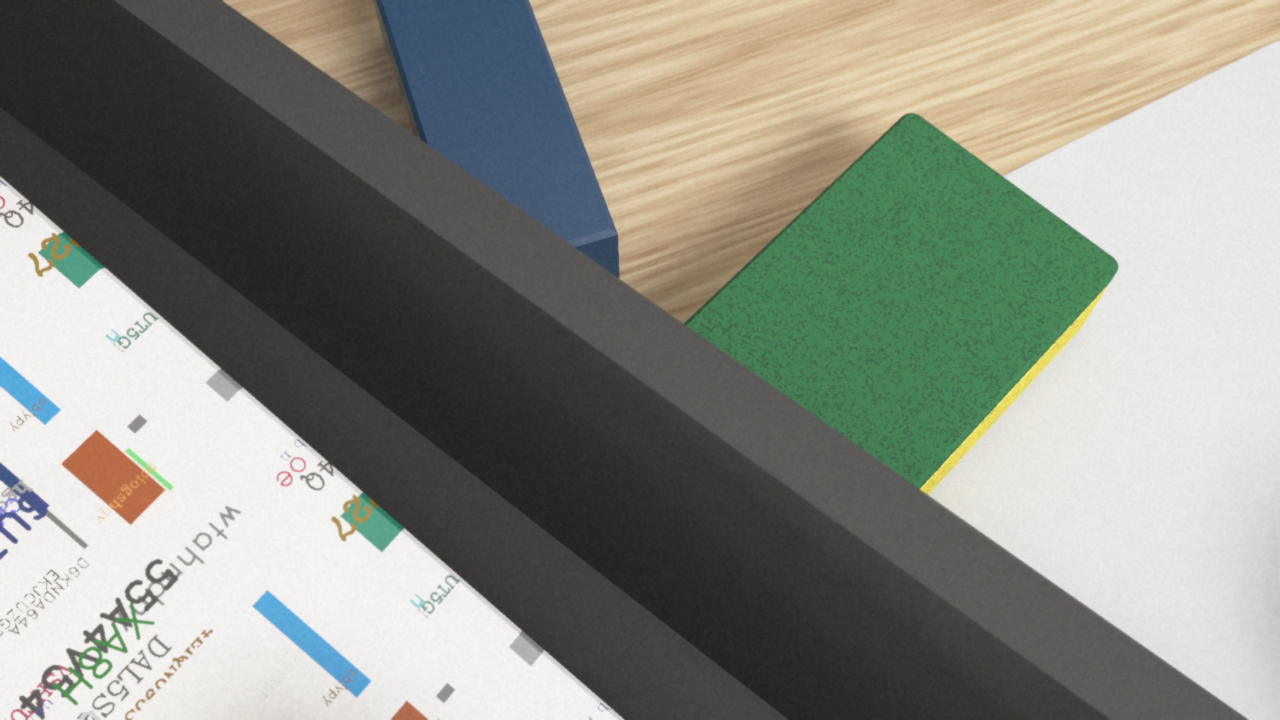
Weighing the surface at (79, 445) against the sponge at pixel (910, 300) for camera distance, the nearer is the surface at (79, 445).
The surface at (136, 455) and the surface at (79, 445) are 0.8 cm apart.
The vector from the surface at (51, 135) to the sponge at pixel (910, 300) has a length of 20.7 cm.
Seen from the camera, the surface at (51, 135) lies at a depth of 33.4 cm.
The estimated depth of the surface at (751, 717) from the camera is 28.5 cm.
